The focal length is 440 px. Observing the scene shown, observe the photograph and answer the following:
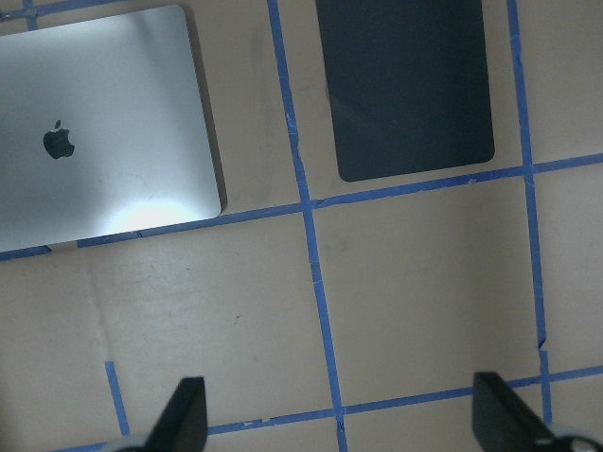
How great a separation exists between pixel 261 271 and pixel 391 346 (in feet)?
0.55

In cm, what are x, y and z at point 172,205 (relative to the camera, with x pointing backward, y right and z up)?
(-46.1, -13.4, 2.1)

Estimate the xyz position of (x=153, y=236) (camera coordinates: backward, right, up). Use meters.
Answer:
(-0.473, -0.158, -0.012)

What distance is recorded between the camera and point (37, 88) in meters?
0.44

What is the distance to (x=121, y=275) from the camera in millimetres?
479

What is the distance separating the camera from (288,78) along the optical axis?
44.9cm

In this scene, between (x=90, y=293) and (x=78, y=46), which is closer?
(x=78, y=46)

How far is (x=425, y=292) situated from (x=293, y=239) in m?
0.16

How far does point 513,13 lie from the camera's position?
440mm

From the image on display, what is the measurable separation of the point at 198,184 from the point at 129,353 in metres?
0.21

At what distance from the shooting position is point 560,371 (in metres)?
0.50

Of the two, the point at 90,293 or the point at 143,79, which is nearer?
the point at 143,79

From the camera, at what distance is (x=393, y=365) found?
495 mm

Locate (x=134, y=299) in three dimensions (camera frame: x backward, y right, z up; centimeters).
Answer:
(-48.3, -18.2, -8.0)

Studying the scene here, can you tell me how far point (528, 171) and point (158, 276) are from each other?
0.41 metres

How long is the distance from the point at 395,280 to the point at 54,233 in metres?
0.37

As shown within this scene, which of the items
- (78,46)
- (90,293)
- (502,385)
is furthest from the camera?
(90,293)

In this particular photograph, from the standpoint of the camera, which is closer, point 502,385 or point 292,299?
point 502,385

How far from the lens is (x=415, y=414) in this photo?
0.50m

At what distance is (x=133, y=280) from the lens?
48.0 cm

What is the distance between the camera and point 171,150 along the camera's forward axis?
453 mm

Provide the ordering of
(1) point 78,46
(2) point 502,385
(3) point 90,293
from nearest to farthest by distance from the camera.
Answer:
(2) point 502,385
(1) point 78,46
(3) point 90,293

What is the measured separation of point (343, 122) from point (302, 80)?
0.194 feet
